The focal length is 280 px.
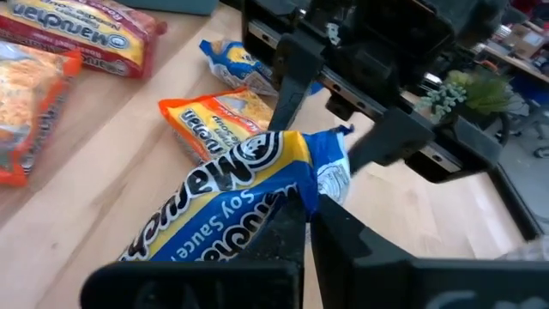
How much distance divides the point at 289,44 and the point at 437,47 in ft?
0.26

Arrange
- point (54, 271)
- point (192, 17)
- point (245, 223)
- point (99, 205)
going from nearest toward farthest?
point (245, 223), point (54, 271), point (99, 205), point (192, 17)

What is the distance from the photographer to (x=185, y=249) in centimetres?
10.7

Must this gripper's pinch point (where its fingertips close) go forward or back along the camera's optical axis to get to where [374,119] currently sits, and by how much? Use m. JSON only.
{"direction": "forward", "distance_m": 0.076}

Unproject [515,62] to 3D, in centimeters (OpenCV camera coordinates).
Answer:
(230.8, -91.0, 264.8)

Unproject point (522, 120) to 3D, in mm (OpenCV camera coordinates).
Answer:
(2732, -399, 3035)

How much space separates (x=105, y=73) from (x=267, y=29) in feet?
0.66

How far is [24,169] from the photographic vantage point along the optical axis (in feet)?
0.61

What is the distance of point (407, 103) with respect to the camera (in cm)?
17.3

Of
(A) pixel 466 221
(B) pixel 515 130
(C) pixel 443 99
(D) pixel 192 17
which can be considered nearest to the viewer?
(A) pixel 466 221

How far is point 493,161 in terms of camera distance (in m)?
0.15

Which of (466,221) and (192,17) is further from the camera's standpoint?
(192,17)

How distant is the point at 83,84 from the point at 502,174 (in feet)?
1.95

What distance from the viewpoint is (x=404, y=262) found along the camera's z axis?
3.8 cm

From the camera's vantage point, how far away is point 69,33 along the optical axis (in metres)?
0.26

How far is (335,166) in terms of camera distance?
0.11m

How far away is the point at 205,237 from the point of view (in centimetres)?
10.6

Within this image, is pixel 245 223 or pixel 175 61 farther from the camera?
pixel 175 61

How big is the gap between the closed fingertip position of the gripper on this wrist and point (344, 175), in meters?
0.02

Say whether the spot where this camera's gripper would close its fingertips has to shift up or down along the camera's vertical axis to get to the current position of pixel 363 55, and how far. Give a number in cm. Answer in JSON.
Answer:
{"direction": "up", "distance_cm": 7.9}

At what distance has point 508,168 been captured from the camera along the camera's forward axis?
259.4cm

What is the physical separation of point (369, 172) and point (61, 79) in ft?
1.09

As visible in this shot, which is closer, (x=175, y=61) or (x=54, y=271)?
(x=54, y=271)

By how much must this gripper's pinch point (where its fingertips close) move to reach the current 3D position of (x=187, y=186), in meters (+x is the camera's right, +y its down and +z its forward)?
(-0.047, -0.006, 0.006)

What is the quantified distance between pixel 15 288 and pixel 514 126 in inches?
161.80

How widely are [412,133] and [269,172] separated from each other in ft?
0.31

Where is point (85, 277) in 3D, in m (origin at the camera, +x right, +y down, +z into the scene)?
(-0.117, 0.074, 0.168)
